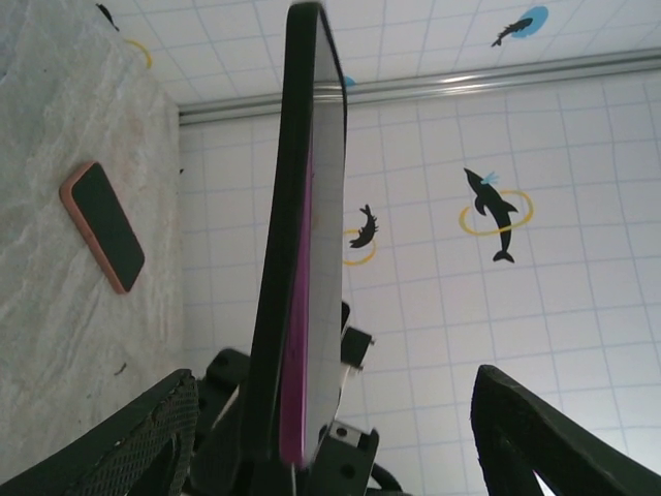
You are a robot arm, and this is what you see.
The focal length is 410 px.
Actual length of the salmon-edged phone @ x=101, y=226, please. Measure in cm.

About 14.8cm

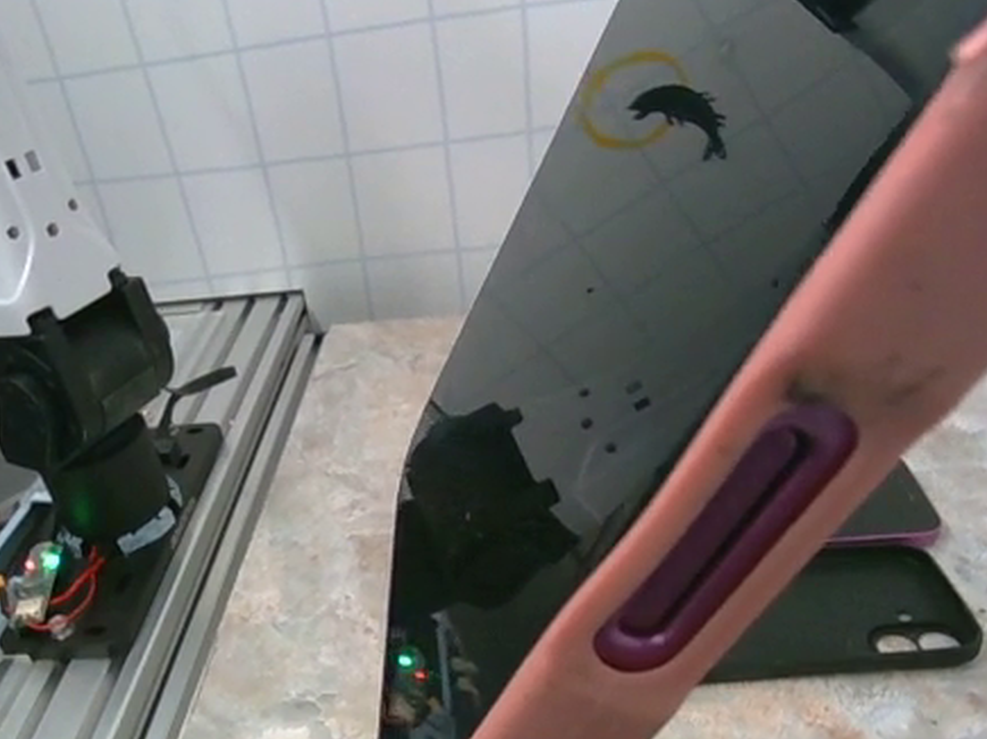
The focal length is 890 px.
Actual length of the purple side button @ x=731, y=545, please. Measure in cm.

About 2.1cm

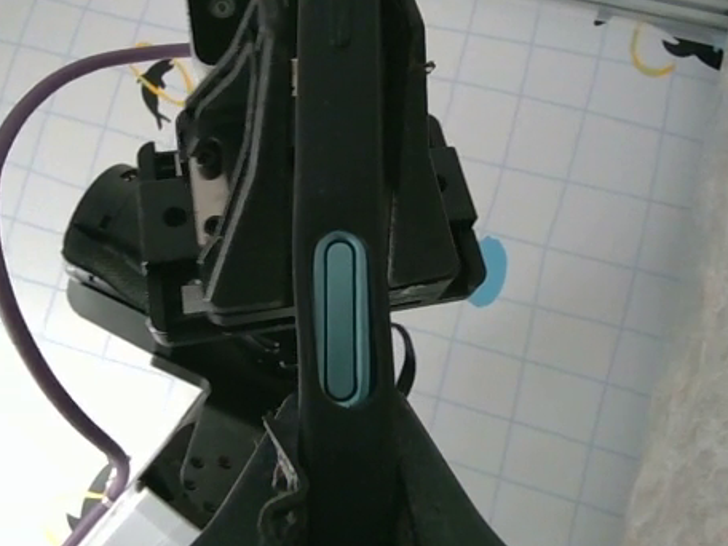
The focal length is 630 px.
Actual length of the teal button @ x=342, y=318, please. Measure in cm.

About 1.9cm

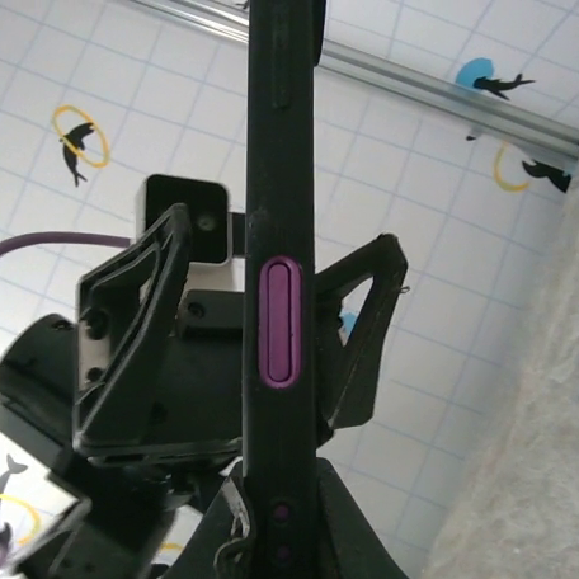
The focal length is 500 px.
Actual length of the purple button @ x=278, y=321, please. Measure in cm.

About 2.2cm

